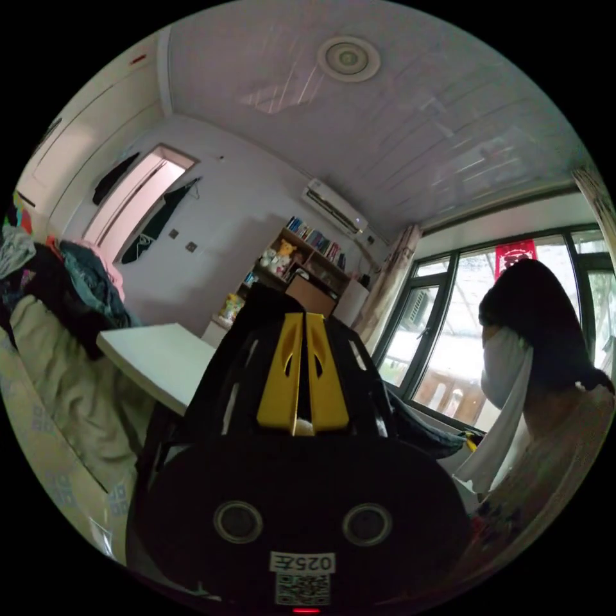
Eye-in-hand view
The camera depth at pixel <388, 379> is 196 centimetres.
In camera coordinates, pixel <231, 453> has a depth of 4 centimetres.
As far as I can tell, pixel <349, 369> is 8 centimetres from the camera.
Pixel <231, 453> and pixel <225, 411> are 2 centimetres apart.
The vector from pixel <388, 379> to pixel <248, 283> has a length of 209 centimetres.
The picture puts pixel <378, 403> at a depth of 7 centimetres.
Measured from the camera, the farther of pixel <324, 410> and pixel <248, 283> is pixel <248, 283>.
